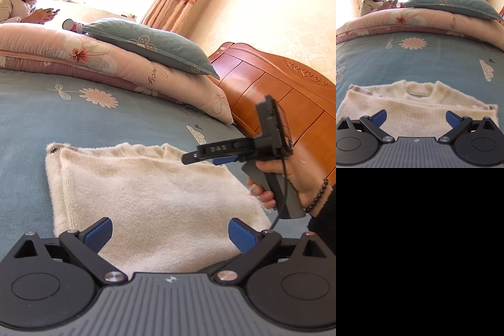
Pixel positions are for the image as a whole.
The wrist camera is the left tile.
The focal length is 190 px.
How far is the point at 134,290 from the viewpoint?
51mm

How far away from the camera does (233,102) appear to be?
1.243 m

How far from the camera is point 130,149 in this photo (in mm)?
441

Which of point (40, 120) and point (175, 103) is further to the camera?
point (175, 103)

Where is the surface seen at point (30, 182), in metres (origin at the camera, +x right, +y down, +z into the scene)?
(-0.226, 0.021, 0.257)

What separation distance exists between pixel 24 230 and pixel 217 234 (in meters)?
0.323

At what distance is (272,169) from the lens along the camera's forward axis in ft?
0.810

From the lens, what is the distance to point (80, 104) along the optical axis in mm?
514

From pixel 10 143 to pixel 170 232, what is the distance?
349 mm

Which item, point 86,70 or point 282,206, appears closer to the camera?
point 282,206

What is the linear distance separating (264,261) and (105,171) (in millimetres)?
302

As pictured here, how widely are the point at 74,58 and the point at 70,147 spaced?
49.9 cm

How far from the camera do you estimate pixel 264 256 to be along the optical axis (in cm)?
6.9

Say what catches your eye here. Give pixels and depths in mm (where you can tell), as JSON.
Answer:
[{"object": "dark bead bracelet", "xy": [317, 196]}, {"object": "sweater", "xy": [152, 196], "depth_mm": 325}, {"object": "seated person", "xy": [12, 11]}]

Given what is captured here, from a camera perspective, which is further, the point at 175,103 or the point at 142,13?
the point at 142,13

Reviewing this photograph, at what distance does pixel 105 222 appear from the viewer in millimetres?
122

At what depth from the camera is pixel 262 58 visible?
1.142 metres

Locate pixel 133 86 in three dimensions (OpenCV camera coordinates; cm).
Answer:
(-15.3, -36.2, 79.4)
